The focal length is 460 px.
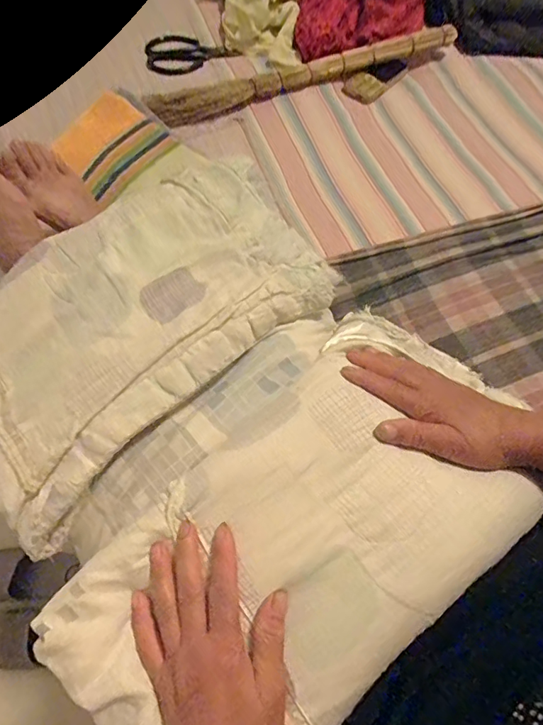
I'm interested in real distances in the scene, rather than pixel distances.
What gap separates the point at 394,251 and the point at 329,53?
0.389 m

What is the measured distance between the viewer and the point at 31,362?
1.515 feet

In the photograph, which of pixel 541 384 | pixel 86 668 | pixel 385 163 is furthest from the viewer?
pixel 385 163

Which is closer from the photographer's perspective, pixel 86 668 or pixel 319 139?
pixel 86 668

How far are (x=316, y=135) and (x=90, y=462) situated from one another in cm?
61.0

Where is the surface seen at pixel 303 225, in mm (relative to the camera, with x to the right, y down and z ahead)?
(46, -200, 677)

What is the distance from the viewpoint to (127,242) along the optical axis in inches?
19.50

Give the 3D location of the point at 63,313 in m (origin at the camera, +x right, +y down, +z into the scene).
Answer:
(-0.210, -0.050, 0.467)

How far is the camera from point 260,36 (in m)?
0.823

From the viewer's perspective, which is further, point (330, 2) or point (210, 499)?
point (330, 2)

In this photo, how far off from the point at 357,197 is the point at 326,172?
0.070 metres

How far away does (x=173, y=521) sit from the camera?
1.185 ft

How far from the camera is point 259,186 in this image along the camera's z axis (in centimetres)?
57.1

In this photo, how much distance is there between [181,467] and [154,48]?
787 millimetres

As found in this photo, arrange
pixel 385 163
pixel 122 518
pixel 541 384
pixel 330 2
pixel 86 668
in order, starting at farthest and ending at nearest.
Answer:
1. pixel 330 2
2. pixel 385 163
3. pixel 541 384
4. pixel 122 518
5. pixel 86 668

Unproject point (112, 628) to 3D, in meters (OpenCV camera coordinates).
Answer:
(-0.118, 0.197, 0.343)

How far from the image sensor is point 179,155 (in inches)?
26.52

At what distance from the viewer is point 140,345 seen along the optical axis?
440mm

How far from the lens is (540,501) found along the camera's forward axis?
0.367 meters

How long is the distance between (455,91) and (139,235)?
2.114 ft

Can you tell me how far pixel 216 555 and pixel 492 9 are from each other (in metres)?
1.241

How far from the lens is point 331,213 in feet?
2.230

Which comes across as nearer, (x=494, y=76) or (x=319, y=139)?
(x=319, y=139)
